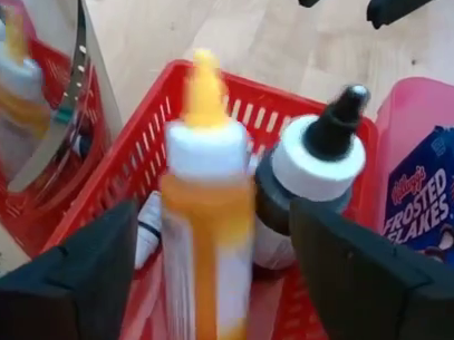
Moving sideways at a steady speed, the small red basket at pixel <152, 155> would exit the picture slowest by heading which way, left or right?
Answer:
Right.
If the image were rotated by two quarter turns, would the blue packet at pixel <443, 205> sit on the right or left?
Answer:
Left.
